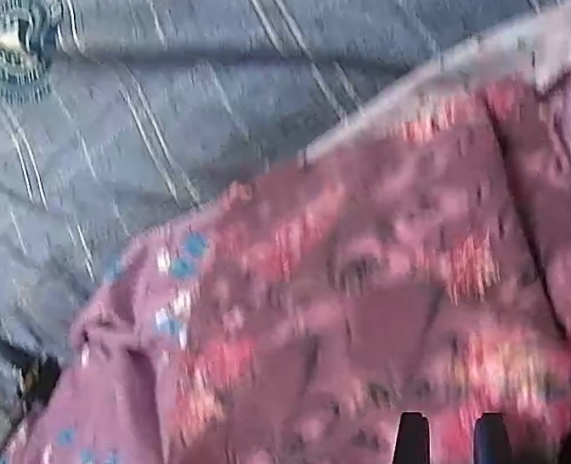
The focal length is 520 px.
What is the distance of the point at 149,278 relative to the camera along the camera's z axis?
455 millimetres

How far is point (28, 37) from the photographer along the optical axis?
1.404ft

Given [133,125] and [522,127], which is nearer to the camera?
[522,127]

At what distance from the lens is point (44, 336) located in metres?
0.58

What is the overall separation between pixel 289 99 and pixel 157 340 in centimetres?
21.5

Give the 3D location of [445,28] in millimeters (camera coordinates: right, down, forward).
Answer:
(93, -130, 300)

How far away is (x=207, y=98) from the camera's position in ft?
1.27

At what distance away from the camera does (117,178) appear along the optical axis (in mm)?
448

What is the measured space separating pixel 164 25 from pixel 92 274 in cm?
24.9

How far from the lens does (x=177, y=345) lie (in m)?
0.39

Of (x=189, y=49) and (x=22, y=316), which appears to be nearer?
(x=189, y=49)

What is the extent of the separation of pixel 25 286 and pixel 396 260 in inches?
19.83

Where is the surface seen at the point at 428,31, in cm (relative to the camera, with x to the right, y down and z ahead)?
(8.3, -12.8, 30.5)

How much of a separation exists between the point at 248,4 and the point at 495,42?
0.17 meters

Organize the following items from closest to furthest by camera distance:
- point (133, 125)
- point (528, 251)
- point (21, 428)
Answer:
point (528, 251) → point (133, 125) → point (21, 428)

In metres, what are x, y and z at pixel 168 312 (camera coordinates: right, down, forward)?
(-0.100, 0.064, 0.430)

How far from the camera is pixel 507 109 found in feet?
0.80

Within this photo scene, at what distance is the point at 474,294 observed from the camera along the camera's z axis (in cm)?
16.1

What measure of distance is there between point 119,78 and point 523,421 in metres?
0.40

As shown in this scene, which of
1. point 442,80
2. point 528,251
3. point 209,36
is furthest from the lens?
point 209,36

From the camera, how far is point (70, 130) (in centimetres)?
45.6

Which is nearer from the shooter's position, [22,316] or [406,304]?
[406,304]

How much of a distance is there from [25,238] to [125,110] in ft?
0.67
